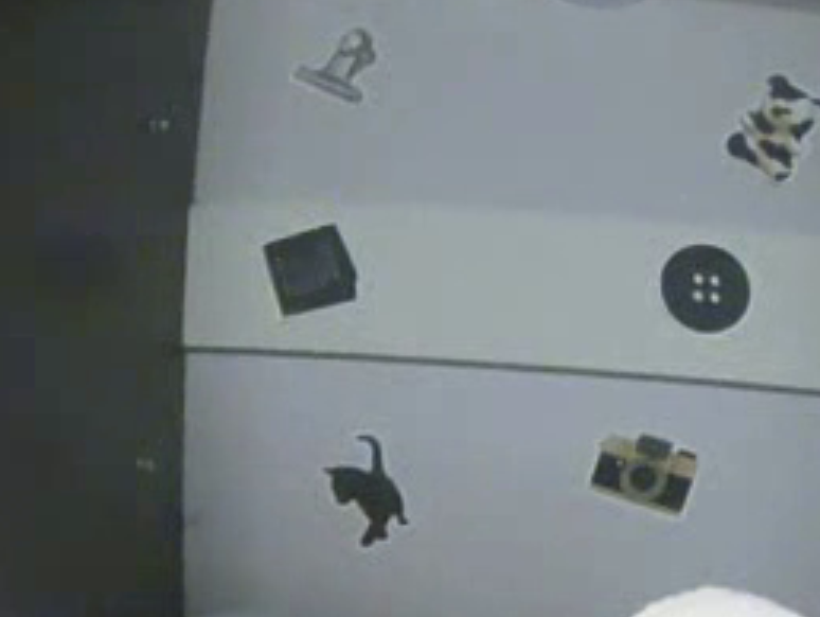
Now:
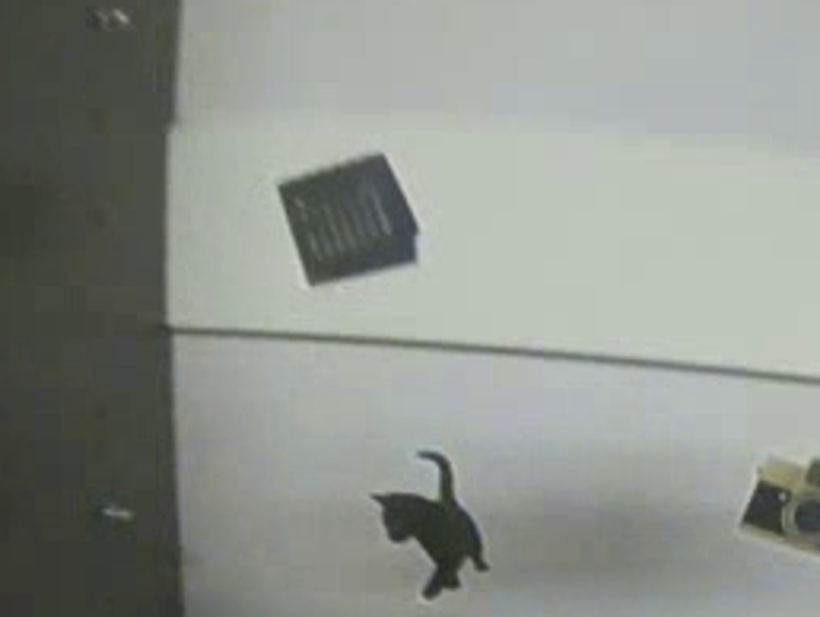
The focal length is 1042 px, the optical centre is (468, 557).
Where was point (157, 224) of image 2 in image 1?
[179, 273]
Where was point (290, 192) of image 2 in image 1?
[271, 250]
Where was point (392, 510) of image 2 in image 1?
[338, 479]
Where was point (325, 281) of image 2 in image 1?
[294, 313]
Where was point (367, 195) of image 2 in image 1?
[323, 253]
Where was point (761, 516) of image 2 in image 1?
[605, 478]
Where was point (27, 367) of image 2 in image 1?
[94, 346]
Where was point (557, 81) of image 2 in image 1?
[451, 172]
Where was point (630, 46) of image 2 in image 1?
[501, 147]
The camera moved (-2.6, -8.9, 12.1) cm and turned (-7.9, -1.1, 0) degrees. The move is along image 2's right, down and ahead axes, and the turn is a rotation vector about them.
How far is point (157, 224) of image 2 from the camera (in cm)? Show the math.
Same point in image 1: (179, 273)
Lens distortion: too large to triangulate
Estimated depth ≈ 30.2 cm
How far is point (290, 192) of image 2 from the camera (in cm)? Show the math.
Same point in image 1: (271, 250)
Lens distortion: too large to triangulate
Estimated depth ≈ 30.2 cm
